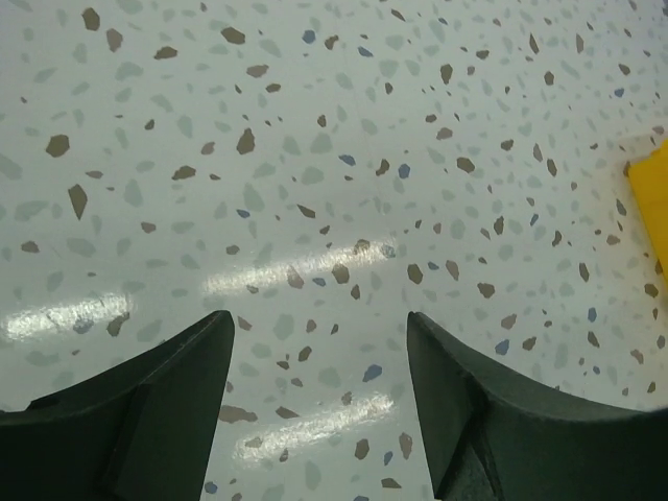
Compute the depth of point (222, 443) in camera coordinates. 30.0 centimetres.
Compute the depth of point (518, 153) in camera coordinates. 43.7 centimetres.
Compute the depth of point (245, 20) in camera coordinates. 36.9 centimetres.
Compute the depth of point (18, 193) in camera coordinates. 29.0 centimetres.
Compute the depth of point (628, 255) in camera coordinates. 45.8 centimetres.
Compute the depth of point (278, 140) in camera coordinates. 35.7 centimetres.
